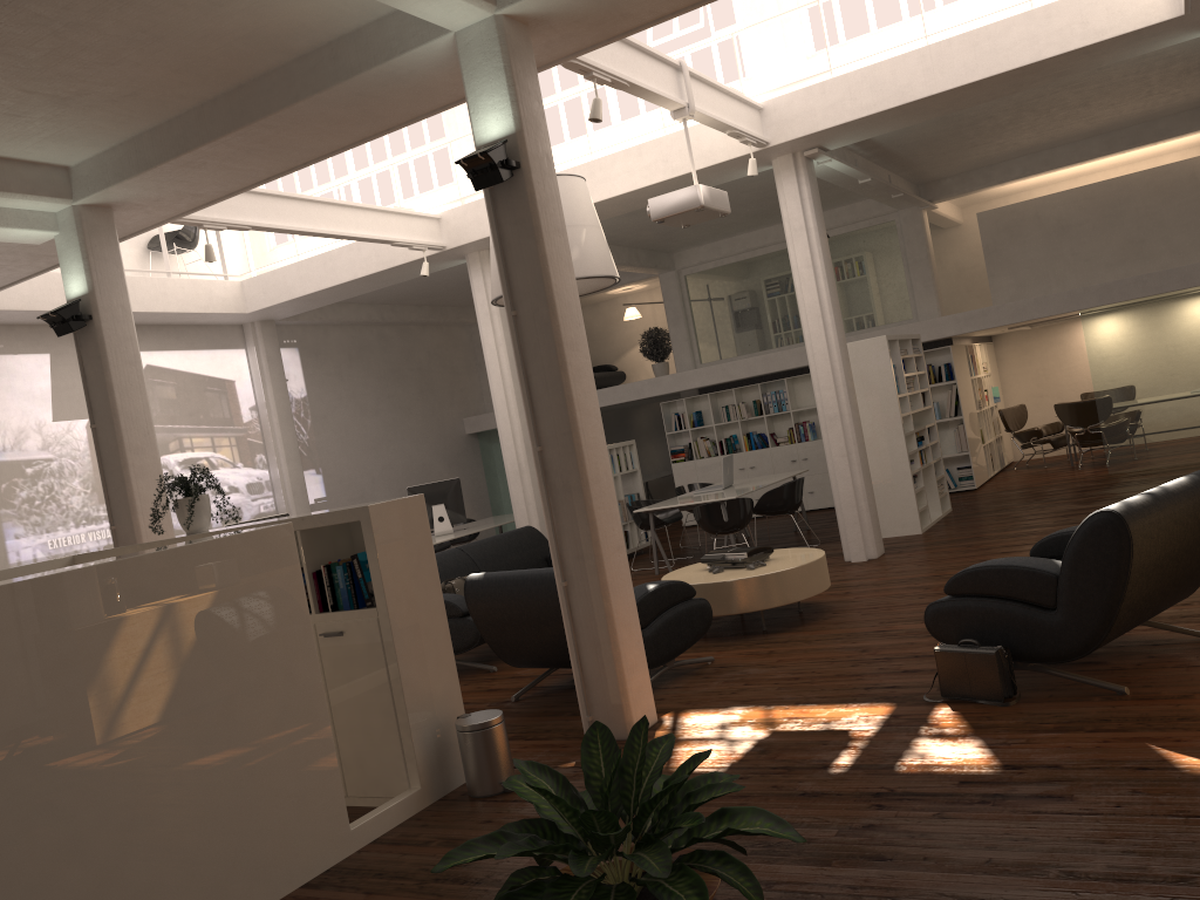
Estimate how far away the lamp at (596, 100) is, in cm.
851.8
